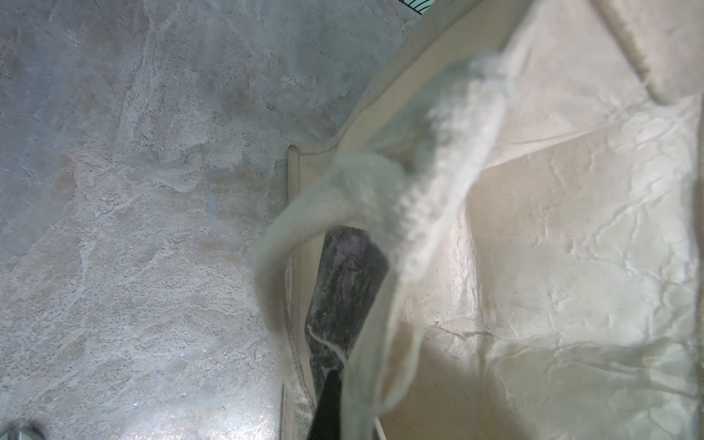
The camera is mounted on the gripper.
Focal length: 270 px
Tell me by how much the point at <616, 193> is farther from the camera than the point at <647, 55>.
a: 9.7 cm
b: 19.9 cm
a
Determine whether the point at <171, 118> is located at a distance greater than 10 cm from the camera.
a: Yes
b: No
a
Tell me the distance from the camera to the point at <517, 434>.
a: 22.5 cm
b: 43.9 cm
a
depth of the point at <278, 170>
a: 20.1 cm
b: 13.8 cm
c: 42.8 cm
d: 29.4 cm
d
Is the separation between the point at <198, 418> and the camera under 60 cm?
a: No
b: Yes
b
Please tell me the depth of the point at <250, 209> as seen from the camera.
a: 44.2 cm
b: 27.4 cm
b
